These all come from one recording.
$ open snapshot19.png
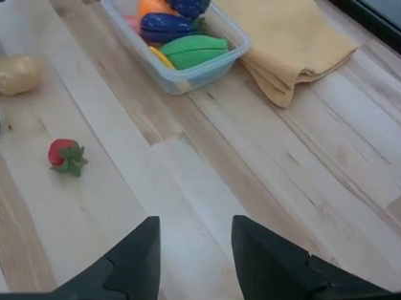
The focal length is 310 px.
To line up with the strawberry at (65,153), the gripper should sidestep left.
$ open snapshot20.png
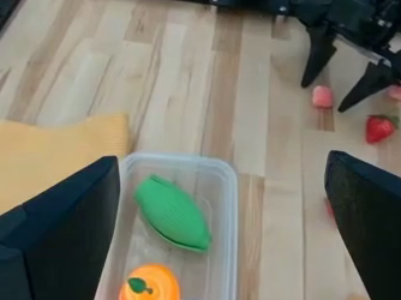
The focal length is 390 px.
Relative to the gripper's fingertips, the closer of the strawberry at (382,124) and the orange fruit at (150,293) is the orange fruit.
